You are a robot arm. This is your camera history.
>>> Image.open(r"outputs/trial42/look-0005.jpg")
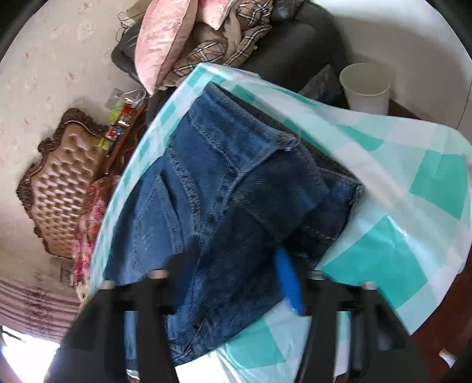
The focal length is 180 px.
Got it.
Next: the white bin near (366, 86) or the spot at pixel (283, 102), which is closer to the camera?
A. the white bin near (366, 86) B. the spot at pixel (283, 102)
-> B.
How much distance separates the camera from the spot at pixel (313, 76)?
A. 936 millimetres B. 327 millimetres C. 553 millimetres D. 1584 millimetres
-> C.
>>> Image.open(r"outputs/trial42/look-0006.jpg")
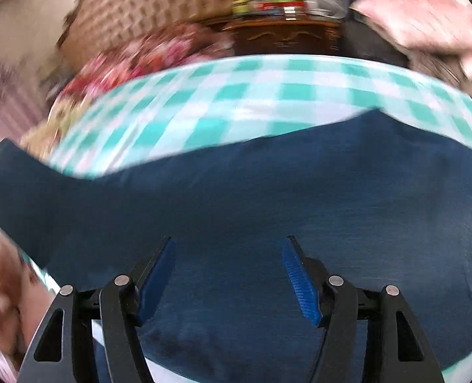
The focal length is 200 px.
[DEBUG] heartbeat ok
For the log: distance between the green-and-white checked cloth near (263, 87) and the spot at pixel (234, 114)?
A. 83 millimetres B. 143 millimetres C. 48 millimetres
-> A.
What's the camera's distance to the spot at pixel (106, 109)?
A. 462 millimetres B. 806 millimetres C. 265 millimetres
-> A.
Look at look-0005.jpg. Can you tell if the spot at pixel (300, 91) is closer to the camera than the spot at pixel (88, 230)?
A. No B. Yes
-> B.
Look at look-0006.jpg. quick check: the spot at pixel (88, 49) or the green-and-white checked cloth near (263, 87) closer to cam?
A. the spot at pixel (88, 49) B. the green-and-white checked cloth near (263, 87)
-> B.
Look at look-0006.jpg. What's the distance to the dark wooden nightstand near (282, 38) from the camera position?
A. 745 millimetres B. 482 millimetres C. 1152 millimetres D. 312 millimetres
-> A.
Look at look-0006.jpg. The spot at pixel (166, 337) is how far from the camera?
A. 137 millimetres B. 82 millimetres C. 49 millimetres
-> A.
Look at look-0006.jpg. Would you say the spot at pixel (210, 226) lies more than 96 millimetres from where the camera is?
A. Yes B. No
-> A.
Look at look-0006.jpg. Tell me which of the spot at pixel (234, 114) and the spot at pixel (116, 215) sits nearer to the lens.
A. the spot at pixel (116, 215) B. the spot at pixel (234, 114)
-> A.
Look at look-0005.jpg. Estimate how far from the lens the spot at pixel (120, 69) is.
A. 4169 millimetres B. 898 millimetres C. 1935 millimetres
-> B.
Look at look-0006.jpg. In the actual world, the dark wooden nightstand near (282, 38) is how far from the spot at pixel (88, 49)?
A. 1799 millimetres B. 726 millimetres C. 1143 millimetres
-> A.
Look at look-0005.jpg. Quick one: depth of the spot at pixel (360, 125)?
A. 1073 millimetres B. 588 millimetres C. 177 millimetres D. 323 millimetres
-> C.
